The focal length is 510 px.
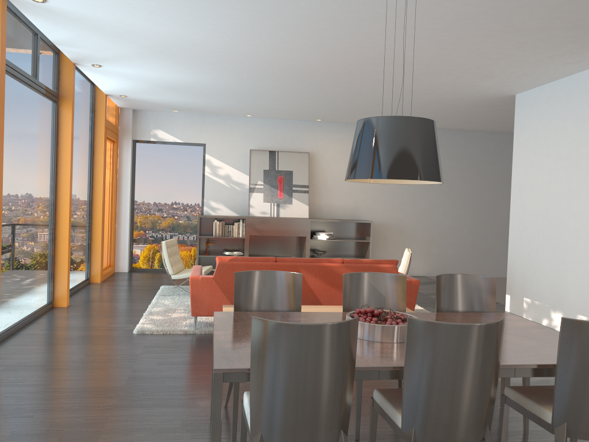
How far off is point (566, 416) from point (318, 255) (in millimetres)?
7683

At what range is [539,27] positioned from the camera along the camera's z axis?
4.68 meters

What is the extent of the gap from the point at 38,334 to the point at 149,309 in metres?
1.49

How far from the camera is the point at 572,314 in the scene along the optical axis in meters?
6.08

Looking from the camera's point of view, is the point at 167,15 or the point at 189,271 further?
the point at 189,271

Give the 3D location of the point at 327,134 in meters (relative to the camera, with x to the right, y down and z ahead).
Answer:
(0.68, -1.70, 10.53)

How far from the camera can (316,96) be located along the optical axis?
8024 millimetres

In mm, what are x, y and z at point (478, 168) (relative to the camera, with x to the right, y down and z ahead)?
(4000, -1033, 11066)

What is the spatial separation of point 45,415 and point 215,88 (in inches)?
215

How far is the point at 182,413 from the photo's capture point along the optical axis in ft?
11.4

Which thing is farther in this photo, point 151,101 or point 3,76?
point 151,101

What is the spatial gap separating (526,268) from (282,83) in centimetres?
425

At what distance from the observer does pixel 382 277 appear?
3.77 metres

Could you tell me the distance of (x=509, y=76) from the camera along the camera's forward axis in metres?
6.39

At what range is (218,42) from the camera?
18.0ft

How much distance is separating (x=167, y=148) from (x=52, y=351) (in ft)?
19.7

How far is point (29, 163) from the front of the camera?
5.66m

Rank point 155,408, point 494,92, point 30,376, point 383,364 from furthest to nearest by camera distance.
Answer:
point 494,92, point 30,376, point 155,408, point 383,364

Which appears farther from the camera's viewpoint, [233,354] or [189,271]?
[189,271]

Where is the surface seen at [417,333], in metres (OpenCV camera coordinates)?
(0.54, 0.52, 2.26)

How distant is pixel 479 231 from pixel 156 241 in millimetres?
6848

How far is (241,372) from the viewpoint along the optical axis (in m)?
2.28

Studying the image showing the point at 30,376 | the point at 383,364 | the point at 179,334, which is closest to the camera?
the point at 383,364
